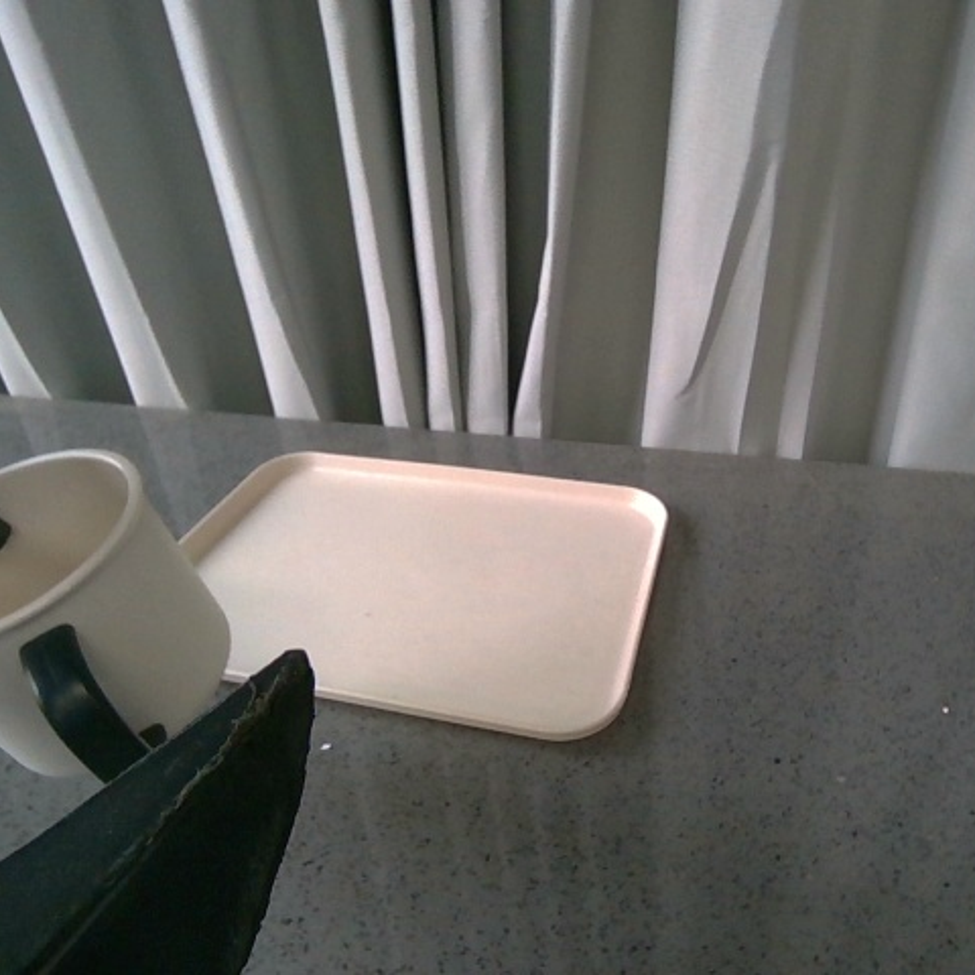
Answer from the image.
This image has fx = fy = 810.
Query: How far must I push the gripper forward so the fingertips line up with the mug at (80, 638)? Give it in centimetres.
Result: Still 11.4 centimetres.
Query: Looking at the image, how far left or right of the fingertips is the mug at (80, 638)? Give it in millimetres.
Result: 162 millimetres left, more or less.
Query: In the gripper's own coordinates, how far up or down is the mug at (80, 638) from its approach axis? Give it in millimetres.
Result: You'd move 90 millimetres down.
